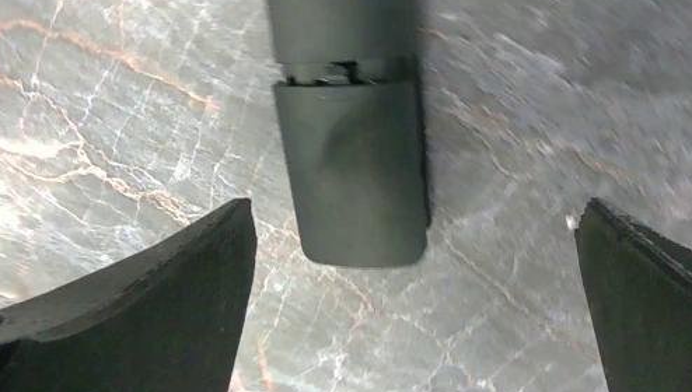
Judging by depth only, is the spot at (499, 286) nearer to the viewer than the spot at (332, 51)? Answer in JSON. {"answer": false}
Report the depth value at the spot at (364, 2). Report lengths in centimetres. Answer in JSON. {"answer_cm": 14.9}
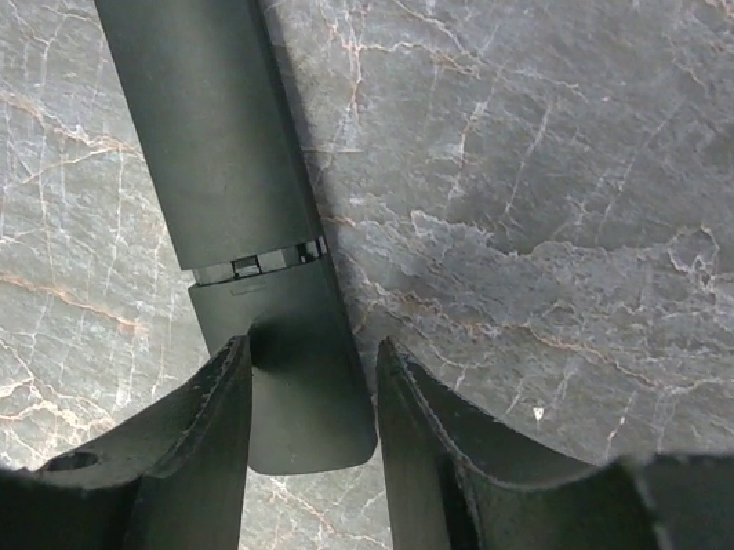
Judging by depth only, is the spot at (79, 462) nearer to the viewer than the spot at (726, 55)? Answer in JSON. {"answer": true}
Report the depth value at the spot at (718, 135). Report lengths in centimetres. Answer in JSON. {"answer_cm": 13.7}
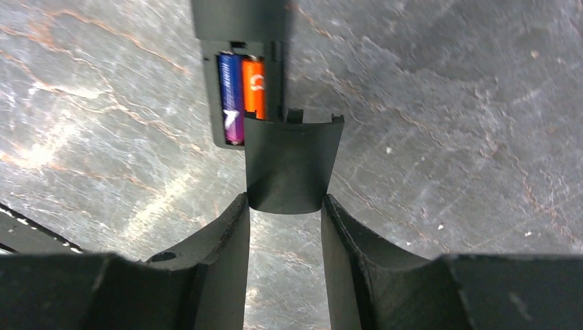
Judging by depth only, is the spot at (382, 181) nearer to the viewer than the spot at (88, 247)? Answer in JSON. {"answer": true}
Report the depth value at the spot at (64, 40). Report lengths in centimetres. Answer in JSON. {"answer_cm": 14.0}
